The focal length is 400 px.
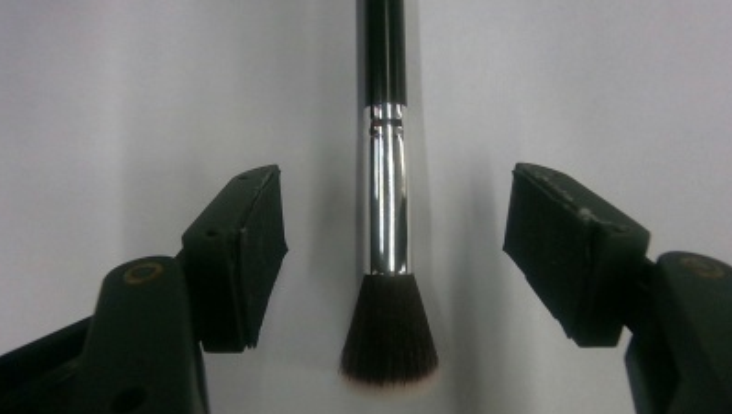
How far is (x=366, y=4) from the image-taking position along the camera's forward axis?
0.390ft

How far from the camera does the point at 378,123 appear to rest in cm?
11.1

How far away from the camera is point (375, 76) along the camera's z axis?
0.371 feet

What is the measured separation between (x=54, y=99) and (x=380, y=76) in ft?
0.336

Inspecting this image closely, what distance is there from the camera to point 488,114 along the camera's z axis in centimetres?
12.2

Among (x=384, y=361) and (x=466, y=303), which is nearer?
(x=384, y=361)

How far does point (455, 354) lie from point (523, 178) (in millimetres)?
58

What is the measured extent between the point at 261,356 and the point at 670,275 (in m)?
0.102

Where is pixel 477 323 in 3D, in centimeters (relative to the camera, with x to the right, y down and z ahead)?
(3.3, 3.4, 11.8)

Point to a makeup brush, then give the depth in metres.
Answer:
(388,196), 0.108 metres

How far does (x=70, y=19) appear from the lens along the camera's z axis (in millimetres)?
125

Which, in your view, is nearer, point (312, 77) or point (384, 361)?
point (384, 361)

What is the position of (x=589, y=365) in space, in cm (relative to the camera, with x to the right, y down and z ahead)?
(6.6, 4.7, 11.7)

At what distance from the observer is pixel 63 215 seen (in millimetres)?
122

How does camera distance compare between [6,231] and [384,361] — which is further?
[6,231]

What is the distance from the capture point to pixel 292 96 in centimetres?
12.3

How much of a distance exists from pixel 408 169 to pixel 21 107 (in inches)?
4.80

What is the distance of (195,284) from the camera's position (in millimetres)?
66
